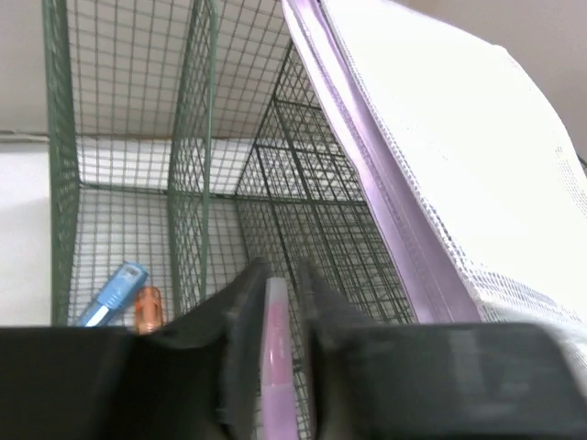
Compute the depth of the point near (115, 293) in camera coordinates. (Unit: metres)
roughly 0.315 m
Ranking the point near (385, 211) and the surface at (48, 272) by distance from the camera, which comes out farther?
the surface at (48, 272)
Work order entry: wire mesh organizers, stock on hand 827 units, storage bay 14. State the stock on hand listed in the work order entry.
The stock on hand is 827 units.
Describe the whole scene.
A green wire mesh organizer with divided compartments fills much of the view, with a blue item and an orange-brown item in the left compartment. A pink and lilac stick-shaped object is near the dark, blurry gripper jaws at the bottom. A white item with lilac edging leans in from the right.
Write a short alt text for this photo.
A dark gripper reaches toward a green wire mesh organizer holding a few small items, with a white and lilac item at the right.
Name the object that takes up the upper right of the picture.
A white and lilac fabric item, perhaps a pouch
